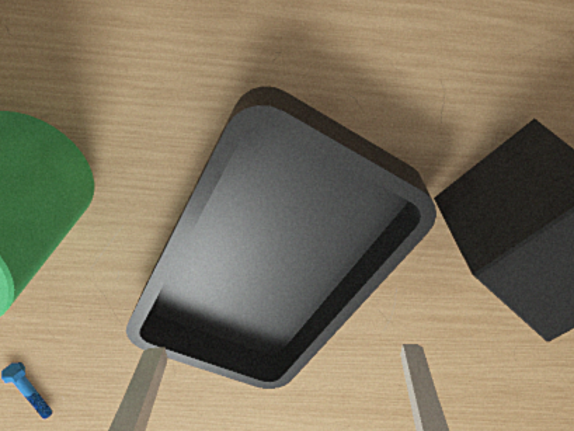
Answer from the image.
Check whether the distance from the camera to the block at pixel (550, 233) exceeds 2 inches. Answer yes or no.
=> Yes
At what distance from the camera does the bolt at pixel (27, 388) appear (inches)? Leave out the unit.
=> 9.0
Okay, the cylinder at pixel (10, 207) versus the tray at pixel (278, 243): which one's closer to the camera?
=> cylinder
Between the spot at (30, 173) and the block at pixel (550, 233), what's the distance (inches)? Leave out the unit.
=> 6.1
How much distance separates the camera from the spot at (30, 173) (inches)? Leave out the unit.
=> 5.2
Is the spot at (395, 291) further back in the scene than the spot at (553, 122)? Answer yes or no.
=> Yes
